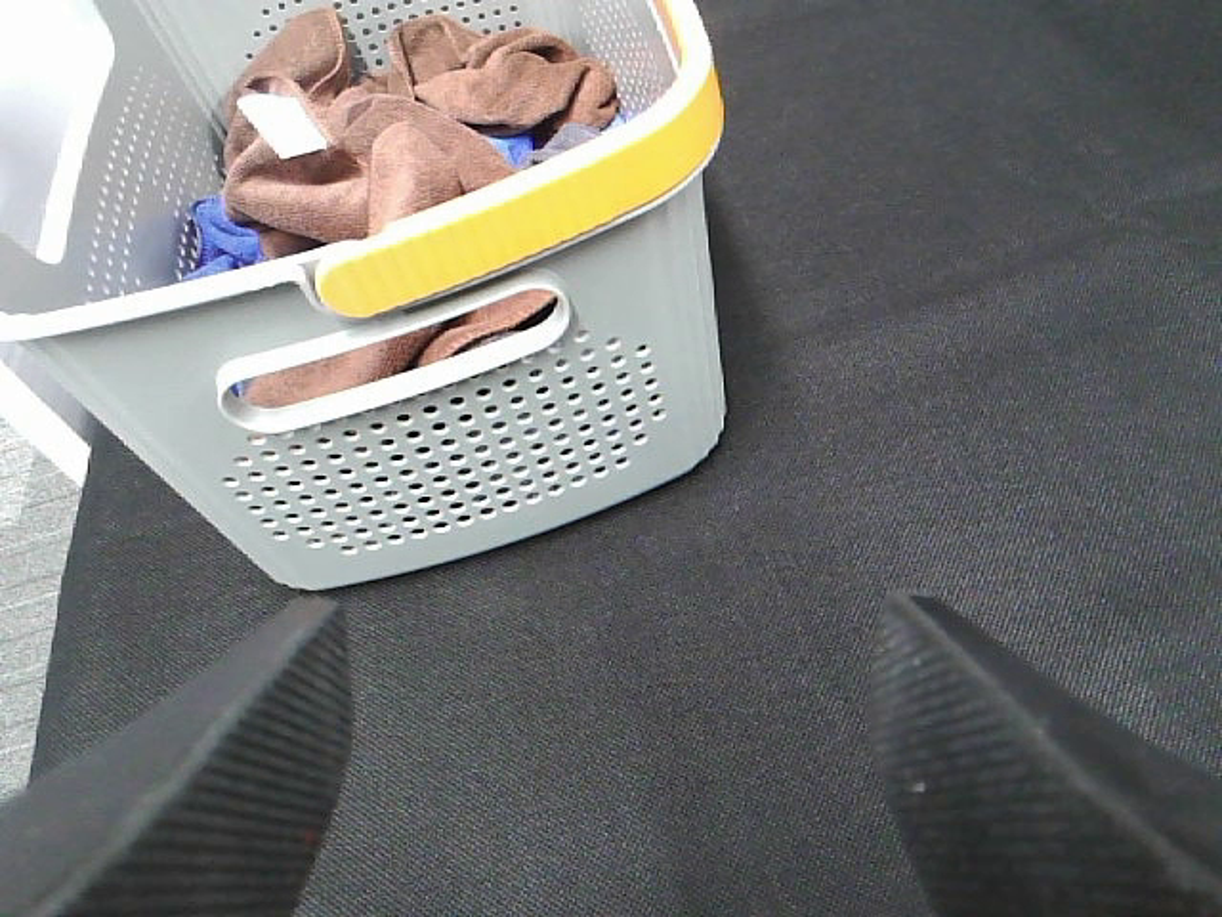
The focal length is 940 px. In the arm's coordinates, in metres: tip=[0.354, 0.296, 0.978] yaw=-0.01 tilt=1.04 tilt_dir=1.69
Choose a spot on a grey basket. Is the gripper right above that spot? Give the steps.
Grey basket: at (461, 469)
Where the gripper would land: below the picture
Gap right in the picture ≈ -0.094 m
Gap up in the picture ≈ 0.168 m
Picture right, in the arm's axes = (cos(yaw), sin(yaw)) = (cos(-0.01), sin(-0.01)) = (1.000, -0.010)
Picture up, in the arm's axes = (-sin(yaw), cos(yaw)) = (0.010, 1.000)
Move = gap right × picture right + gap up × picture up = -0.094 × (1.000, -0.010) + 0.168 × (0.010, 1.000) = (-0.092, 0.169) m
Target = tip + move = (0.354, 0.296) + (-0.092, 0.169) = (0.262, 0.465) m
Distance to move = √((-0.092)² + 0.169²) = 0.192 m
Lined up (within 0.02 m)? 0.192 ≥ 0.02, so no
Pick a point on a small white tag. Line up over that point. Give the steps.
Small white tag: at (277, 125)
Where the gripper would land: below the picture
Gap right in the picture ≈ -0.157 m
Gap up in the picture ≈ 0.289 m
Picture right, in the arm's axes = (cos(yaw), sin(yaw)) = (cos(-0.01), sin(-0.01)) = (1.000, -0.010)
Picture up, in the arm's axes = (-sin(yaw), cos(yaw)) = (0.010, 1.000)
Move = gap right × picture right + gap up × picture up = -0.157 × (1.000, -0.010) + 0.289 × (0.010, 1.000) = (-0.154, 0.291) m
Target = tip + move = (0.354, 0.296) + (-0.154, 0.291) = (0.200, 0.587) m
Distance to move = √((-0.154)² + 0.291²) = 0.329 m
Lined up before moving (within 0.02 m)? 0.329 ≥ 0.02, so no
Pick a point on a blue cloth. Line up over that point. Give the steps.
Blue cloth: at (216, 234)
Where the gripper would land: below the picture
Gap right in the picture ≈ -0.238 m
Gap up in the picture ≈ 0.330 m
Picture right, in the arm's axes = (cos(yaw), sin(yaw)) = (cos(-0.01), sin(-0.01)) = (1.000, -0.010)
Picture up, in the arm's axes = (-sin(yaw), cos(yaw)) = (0.010, 1.000)
Move = gap right × picture right + gap up × picture up = -0.238 × (1.000, -0.010) + 0.330 × (0.010, 1.000) = (-0.235, 0.332) m
Target = tip + move = (0.354, 0.296) + (-0.235, 0.332) = (0.119, 0.628) m
Distance to move = √((-0.235)² + 0.332²) = 0.407 m
Lined up before moving (within 0.02 m)? 0.407 ≥ 0.02, so no
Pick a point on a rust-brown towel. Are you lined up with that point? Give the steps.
Rust-brown towel: at (411, 134)
Where the gripper would land: below the picture
Gap right in the picture ≈ -0.108 m
Gap up in the picture ≈ 0.302 m
Picture right, in the arm's axes = (cos(yaw), sin(yaw)) = (cos(-0.01), sin(-0.01)) = (1.000, -0.010)
Picture up, in the arm's axes = (-sin(yaw), cos(yaw)) = (0.010, 1.000)
Move = gap right × picture right + gap up × picture up = -0.108 × (1.000, -0.010) + 0.302 × (0.010, 1.000) = (-0.105, 0.303) m
Target = tip + move = (0.354, 0.296) + (-0.105, 0.303) = (0.249, 0.599) m
Distance to move = √((-0.105)² + 0.303²) = 0.321 m
Lined up (within 0.02 m)? 0.321 ≥ 0.02, so no
